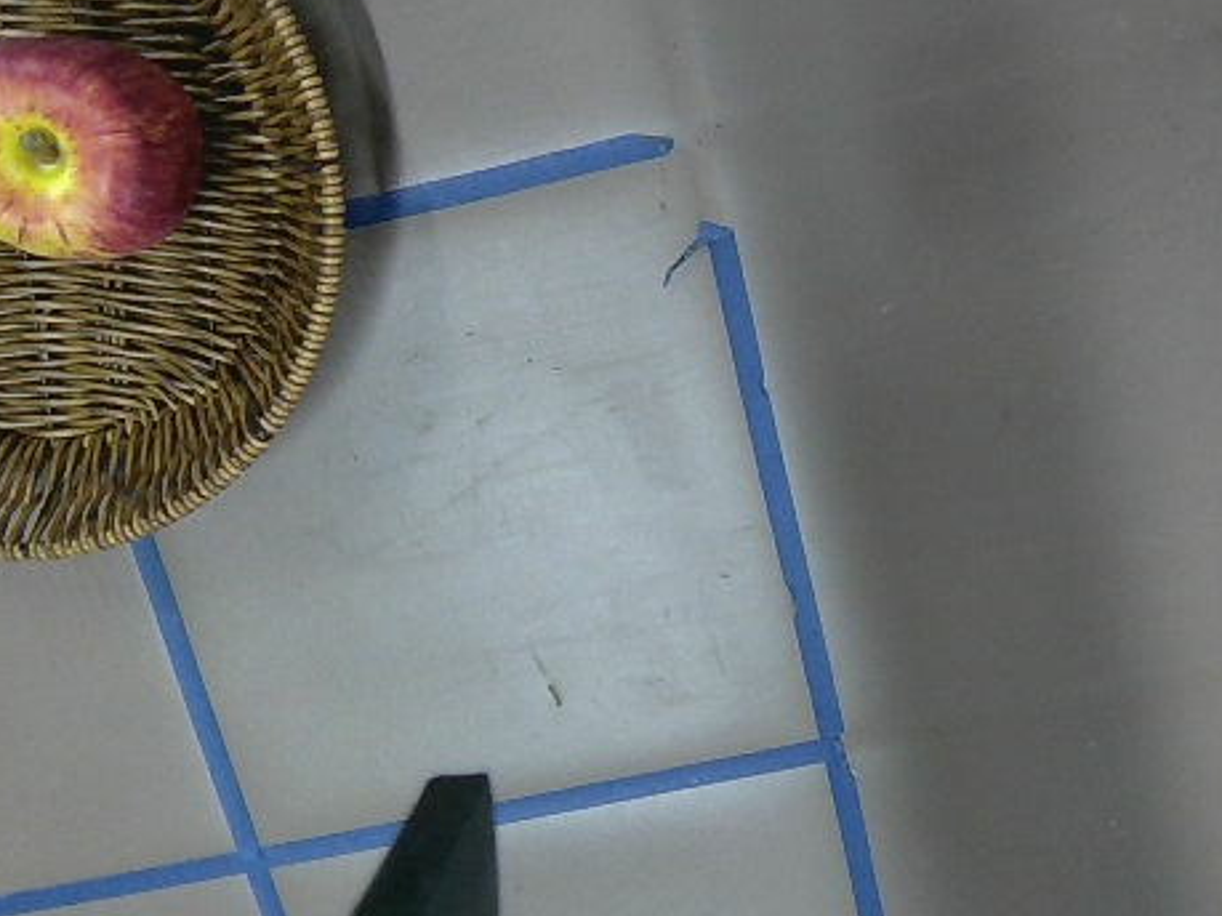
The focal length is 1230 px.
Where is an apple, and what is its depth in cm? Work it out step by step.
Pixel: (73, 145)
Opposite edges: (69, 38), (69, 256)
Span in the image = 256 - 38 = 218 px
Real span ≈ 6.5 cm
Depth = focal length × real span / span in the image = 1230 × 6.5 / 218 = 36.7 cm
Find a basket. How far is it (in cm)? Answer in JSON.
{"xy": [73, 403], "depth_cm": 43.9}
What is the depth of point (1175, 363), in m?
0.434
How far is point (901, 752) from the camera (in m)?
0.469
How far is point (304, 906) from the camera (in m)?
0.487
